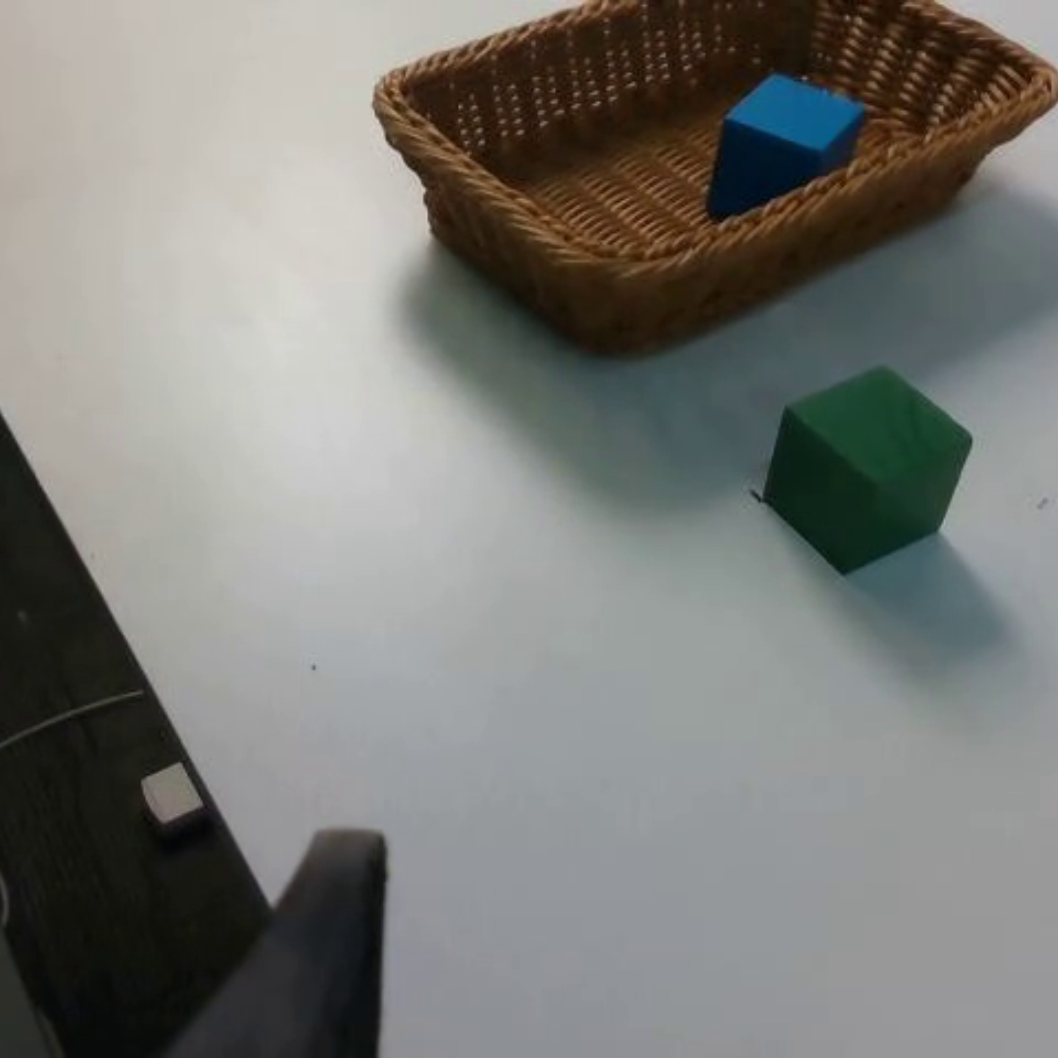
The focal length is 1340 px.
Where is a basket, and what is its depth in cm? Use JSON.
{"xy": [499, 221], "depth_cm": 57.2}
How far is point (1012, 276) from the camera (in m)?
0.651
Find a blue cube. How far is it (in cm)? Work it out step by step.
Location: (785, 146)
Edges: (717, 166), (849, 100)
Apparent span = √((849 − 717)² + (166 − 100)²) = 148 px
Real span ≈ 6.7 cm
Distance from the camera = focal length × real span ÷ apparent span = 1340 × 6.7 ÷ 148 = 60.7 cm
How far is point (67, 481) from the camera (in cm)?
55.0
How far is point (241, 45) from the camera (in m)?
0.790
